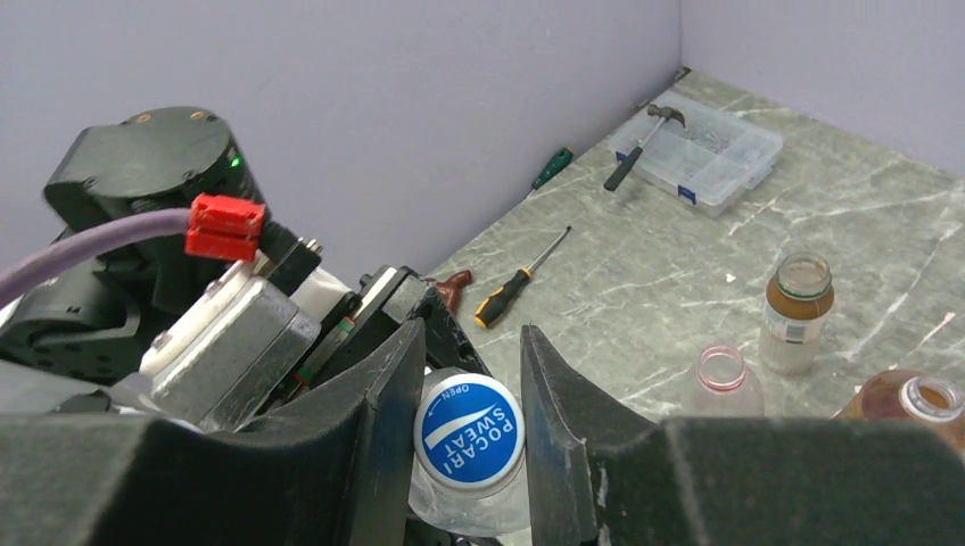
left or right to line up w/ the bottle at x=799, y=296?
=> Right, I think.
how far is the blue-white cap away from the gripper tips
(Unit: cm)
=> Distance is 3.3 cm.
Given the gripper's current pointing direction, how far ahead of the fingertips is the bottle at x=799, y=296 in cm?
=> 16.8 cm more.
